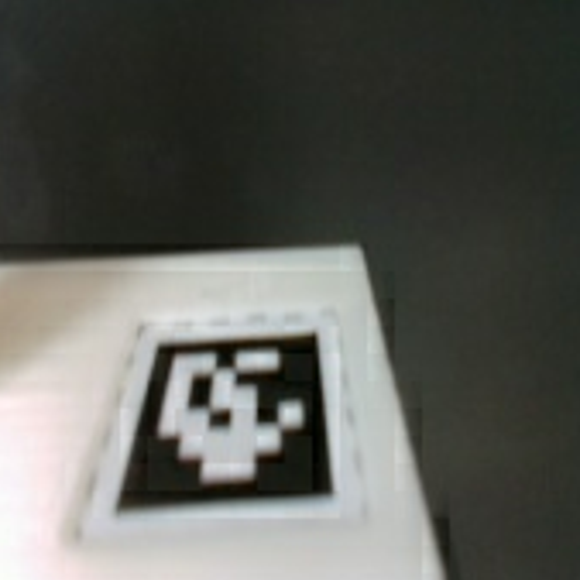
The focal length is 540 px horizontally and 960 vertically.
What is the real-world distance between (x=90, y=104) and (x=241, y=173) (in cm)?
3.7

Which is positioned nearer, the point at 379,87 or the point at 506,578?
the point at 379,87

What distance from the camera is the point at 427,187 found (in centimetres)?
14.2

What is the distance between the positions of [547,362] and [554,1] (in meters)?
0.058

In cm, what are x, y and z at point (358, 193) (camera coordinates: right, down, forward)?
(1.8, -1.4, 14.1)

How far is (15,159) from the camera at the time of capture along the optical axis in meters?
0.131

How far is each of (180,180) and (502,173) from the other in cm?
8.4

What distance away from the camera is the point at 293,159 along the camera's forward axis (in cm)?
13.7

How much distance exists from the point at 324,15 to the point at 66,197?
6.8 cm

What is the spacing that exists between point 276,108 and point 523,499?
10.3cm

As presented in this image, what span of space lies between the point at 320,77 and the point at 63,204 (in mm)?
66

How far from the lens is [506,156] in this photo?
0.142 metres

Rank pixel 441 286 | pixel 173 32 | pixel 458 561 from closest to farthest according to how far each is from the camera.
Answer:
pixel 173 32 < pixel 441 286 < pixel 458 561

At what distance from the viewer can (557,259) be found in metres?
0.151

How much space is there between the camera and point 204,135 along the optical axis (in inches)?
5.27

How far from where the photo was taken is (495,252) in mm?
148

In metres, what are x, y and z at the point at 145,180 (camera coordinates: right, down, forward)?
(-0.036, -0.015, 0.135)

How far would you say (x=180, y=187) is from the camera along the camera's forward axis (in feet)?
0.447

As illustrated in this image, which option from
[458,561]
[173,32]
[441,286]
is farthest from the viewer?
[458,561]

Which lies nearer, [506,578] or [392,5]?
[392,5]

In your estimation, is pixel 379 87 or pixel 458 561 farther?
pixel 458 561

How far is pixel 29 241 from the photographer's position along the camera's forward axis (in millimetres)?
136

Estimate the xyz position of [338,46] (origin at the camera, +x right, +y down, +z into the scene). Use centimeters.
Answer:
(1.2, -3.4, 13.2)
